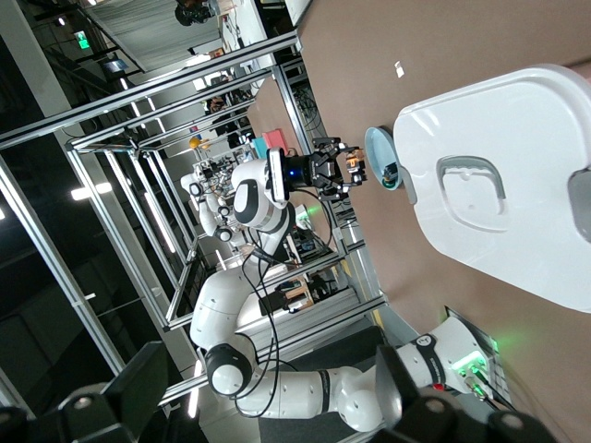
- I'd like the distance from the camera to the spot at (540, 149). Give it in inches. No need to be exact. Number only.
= 12
- Is it more than 80in from the camera to the spot at (269, 134)?
= Yes
- Can you measure the spot at (482, 253) to the blue plate @ (377, 152), in inches? No need to be exact. Number only.
= 25
